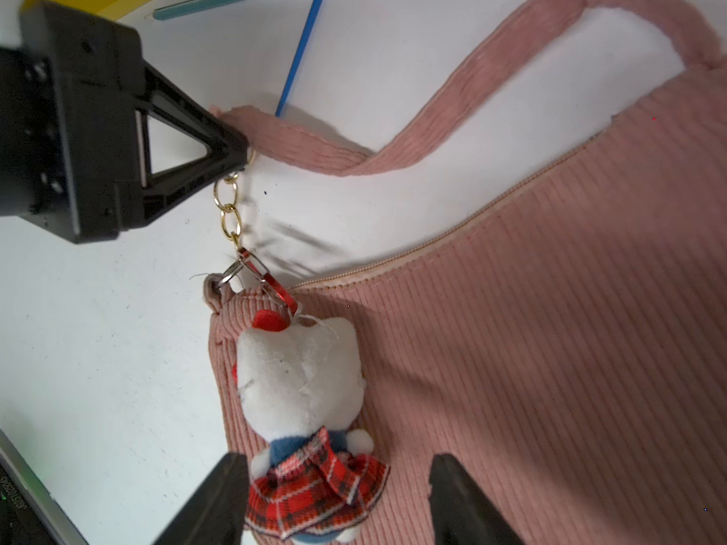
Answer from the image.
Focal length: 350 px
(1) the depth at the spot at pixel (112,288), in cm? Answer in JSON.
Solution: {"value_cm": 26.2}
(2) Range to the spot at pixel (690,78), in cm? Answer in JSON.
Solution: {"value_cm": 13.6}
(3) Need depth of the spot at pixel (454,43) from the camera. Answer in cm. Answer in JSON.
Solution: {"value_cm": 17.8}
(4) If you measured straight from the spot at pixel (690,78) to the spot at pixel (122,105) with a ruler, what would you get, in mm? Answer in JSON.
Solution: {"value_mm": 196}
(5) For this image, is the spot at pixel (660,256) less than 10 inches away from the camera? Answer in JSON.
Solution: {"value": true}
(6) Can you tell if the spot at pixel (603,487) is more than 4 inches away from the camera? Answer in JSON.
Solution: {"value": true}
